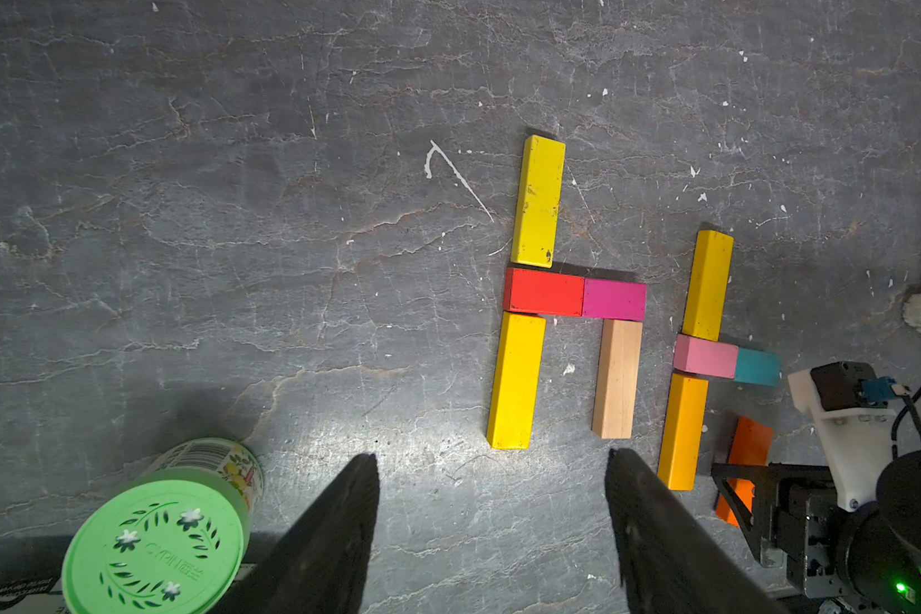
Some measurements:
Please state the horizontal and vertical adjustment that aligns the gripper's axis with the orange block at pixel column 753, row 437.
0.246 m to the right; 0.206 m down
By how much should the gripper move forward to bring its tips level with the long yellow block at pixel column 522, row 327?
0.162 m
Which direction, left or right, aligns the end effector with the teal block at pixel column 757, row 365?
right
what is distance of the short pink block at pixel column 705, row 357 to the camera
0.330 m
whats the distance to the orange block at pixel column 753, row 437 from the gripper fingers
0.370 m
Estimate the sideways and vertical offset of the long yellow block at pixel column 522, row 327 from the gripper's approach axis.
0.021 m to the right; 0.071 m down
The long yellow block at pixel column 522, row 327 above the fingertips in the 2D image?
yes
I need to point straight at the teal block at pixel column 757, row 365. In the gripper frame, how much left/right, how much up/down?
0.249 m to the right; 0.149 m down
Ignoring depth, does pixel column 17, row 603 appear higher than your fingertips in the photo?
no
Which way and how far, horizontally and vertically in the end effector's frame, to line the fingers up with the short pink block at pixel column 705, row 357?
0.186 m to the right; 0.128 m down
